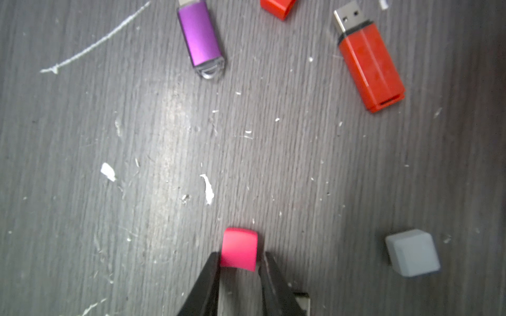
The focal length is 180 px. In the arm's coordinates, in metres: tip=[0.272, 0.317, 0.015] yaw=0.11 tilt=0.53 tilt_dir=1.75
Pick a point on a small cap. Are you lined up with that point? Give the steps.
Small cap: at (239, 244)
Where the gripper would land: (244, 260)
Error right in the image ~ -0.003 m
Error up in the image ~ 0.010 m
Image right, in the arm's axes = (cos(yaw), sin(yaw)) = (cos(0.11), sin(0.11)) = (0.994, 0.110)
Image up, in the arm's axes = (-sin(yaw), cos(yaw)) = (-0.110, 0.994)
Move = error right * image right + error up * image up = -0.003 * (0.994, 0.110) + 0.010 * (-0.110, 0.994) = (-0.004, 0.010) m
Goal = tip + move = (0.272, 0.317) + (-0.004, 0.010) = (0.268, 0.327) m
Distance to move = sqrt((-0.004)**2 + 0.010**2) = 0.011 m
Lined up (within 0.02 m)? 0.011 < 0.02, so yes
